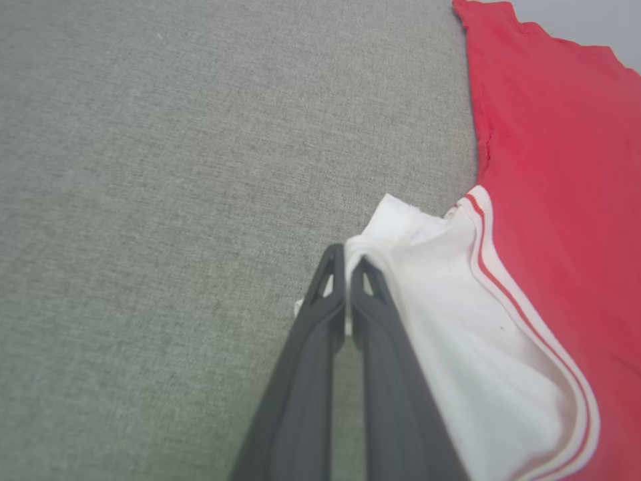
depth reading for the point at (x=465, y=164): 7.3in
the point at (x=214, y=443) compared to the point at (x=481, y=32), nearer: The point at (x=214, y=443)
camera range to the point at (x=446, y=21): 11.0in
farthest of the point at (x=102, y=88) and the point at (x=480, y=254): The point at (x=102, y=88)
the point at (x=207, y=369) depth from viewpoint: 5.2in
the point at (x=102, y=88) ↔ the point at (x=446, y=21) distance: 11.0in
